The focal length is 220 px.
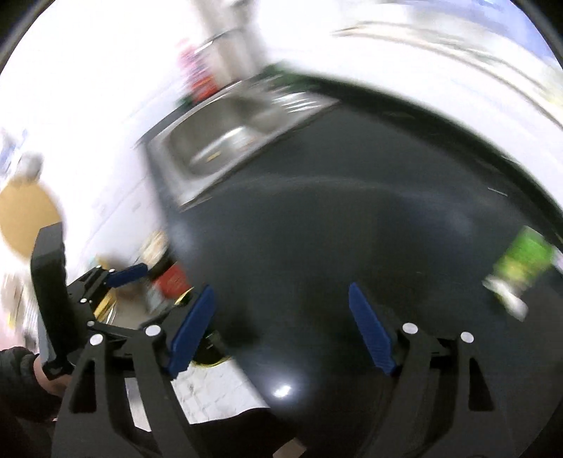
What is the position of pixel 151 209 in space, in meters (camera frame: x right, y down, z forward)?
(-0.687, -0.116, 0.968)

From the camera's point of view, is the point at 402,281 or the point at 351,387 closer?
the point at 351,387

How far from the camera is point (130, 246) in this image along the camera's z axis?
39.13 inches

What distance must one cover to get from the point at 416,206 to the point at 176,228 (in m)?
0.389

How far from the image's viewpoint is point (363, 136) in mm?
357

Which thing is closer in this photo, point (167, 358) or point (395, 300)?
point (167, 358)

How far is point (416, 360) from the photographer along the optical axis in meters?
0.055

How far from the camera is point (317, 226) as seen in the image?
28.5cm

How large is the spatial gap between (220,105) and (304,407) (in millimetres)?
839

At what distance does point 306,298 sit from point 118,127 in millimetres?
962

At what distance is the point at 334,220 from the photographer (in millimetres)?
283

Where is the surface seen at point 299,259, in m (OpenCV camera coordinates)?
(0.020, 0.034, 0.267)

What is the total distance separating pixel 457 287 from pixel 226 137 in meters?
0.828

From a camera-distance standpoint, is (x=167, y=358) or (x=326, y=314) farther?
(x=326, y=314)

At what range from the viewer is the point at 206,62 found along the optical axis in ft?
1.951

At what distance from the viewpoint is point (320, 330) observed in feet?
0.713

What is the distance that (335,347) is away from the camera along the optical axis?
203 mm

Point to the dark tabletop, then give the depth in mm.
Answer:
[352, 229], 270 mm

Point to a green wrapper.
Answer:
(521,262)
